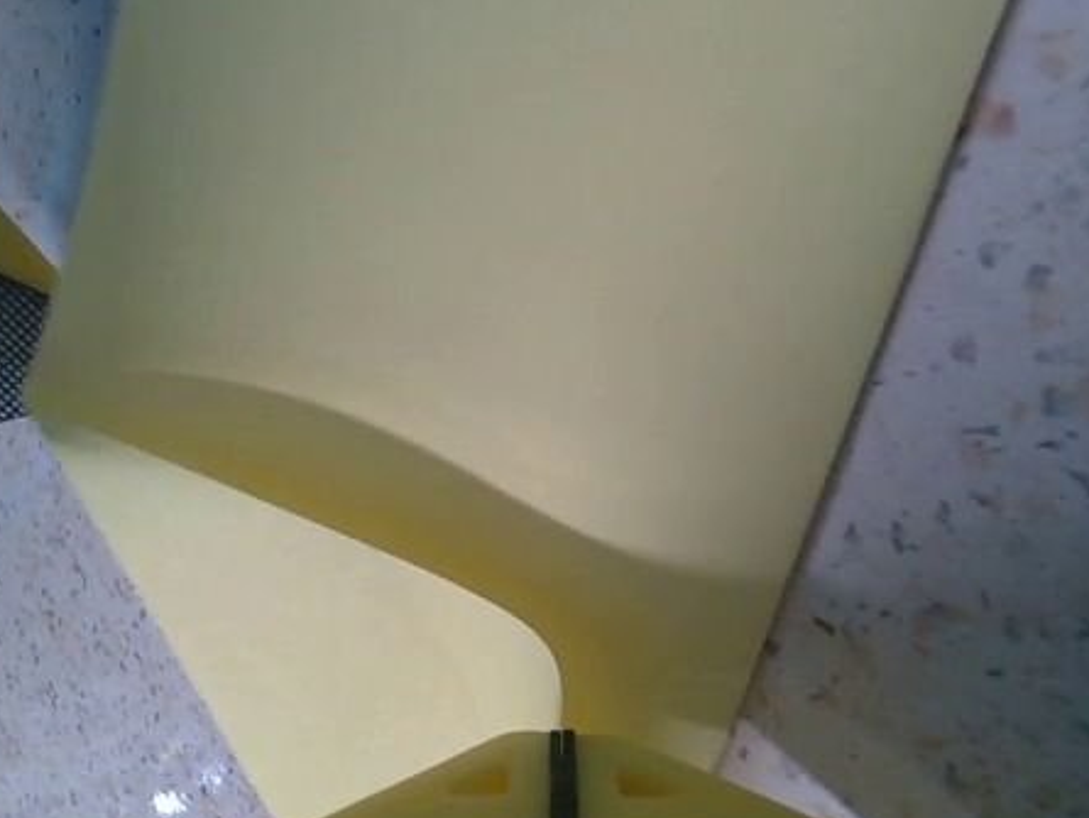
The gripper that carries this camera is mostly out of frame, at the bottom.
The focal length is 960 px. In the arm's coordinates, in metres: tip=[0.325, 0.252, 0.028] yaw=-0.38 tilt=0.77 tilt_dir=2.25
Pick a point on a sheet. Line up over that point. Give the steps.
Sheet: at (576, 202)
Going straight down, the gripper lands at: (670, 729)
Gap right in the picture ≈ -0.009 m
Gap up in the picture ≈ 0.058 m
Picture right, in the arm's axes = (cos(yaw), sin(yaw)) = (cos(-0.38), sin(-0.38)) = (0.929, -0.371)
Picture up, in the arm's axes = (-sin(yaw), cos(yaw)) = (0.371, 0.929)
Move = gap right × picture right + gap up × picture up = -0.009 × (0.929, -0.371) + 0.058 × (0.371, 0.929) = (0.013, 0.057) m
Goal = tip + move = (0.325, 0.252) + (0.013, 0.057) = (0.338, 0.309) m
Length of the move = √(0.013² + 0.057²) = 0.058 m
Lined up to begin with (within 0.02 m)? 0.058 ≥ 0.02, so no
